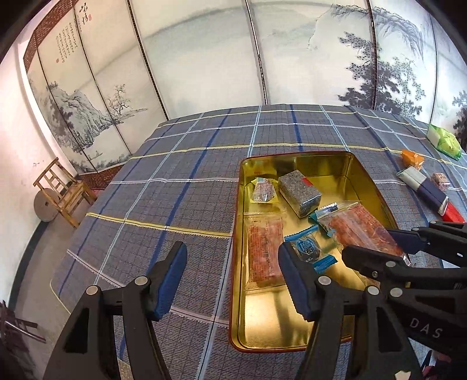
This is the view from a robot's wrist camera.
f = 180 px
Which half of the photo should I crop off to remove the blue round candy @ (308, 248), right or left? right
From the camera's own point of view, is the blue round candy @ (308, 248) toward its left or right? right
